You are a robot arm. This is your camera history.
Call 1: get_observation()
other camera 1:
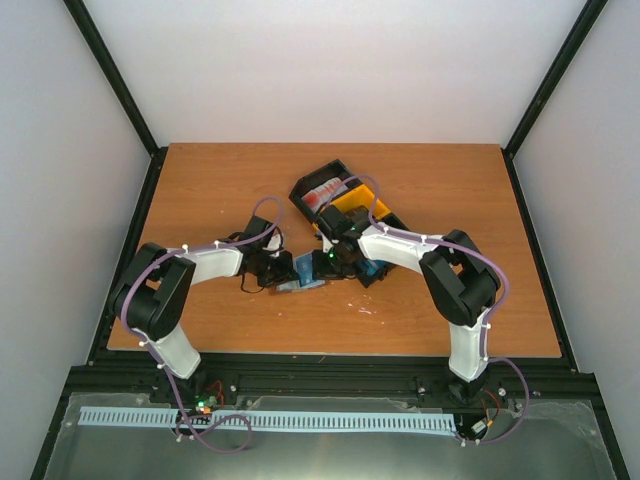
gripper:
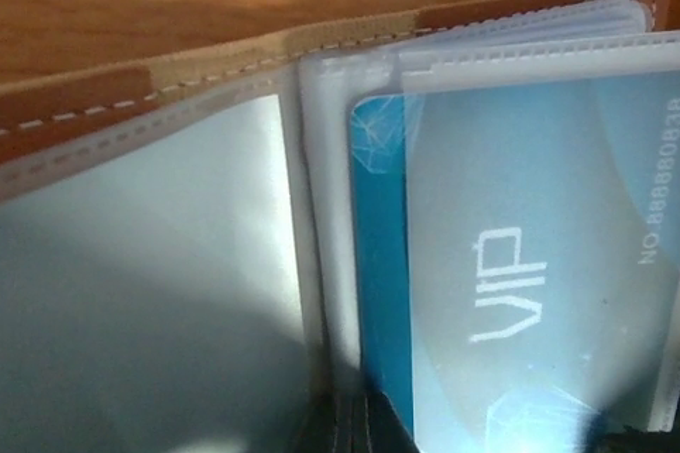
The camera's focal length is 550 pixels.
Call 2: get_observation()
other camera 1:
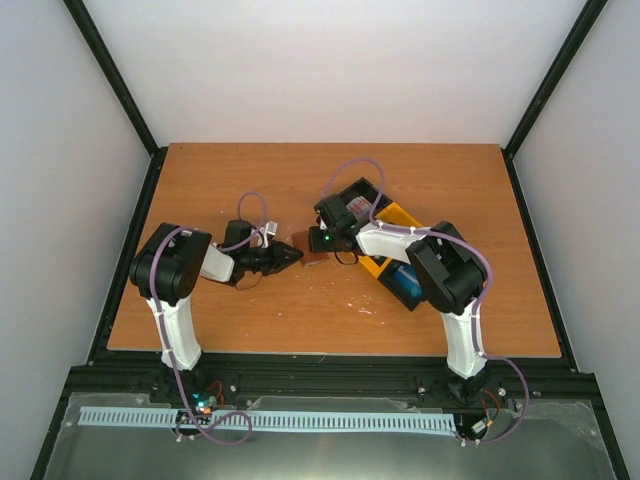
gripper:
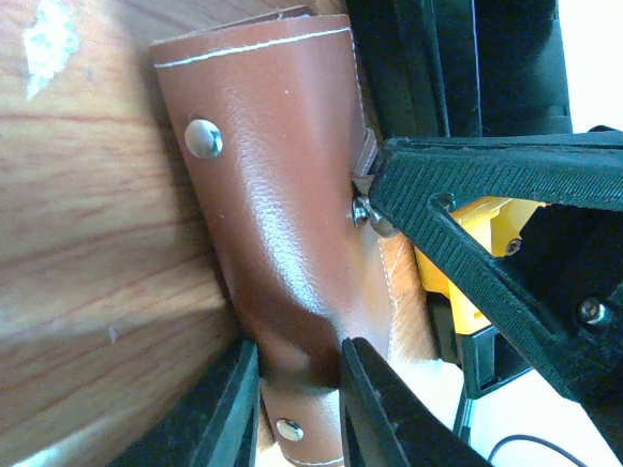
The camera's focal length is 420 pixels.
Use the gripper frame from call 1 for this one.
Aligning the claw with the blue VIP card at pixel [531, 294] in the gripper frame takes 2.9 cm right and 2.4 cm up.
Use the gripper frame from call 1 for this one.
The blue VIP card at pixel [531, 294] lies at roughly 8.9 cm from the camera.
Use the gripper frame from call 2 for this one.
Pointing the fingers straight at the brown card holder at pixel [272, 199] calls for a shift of 0.5 cm left and 4.1 cm up.
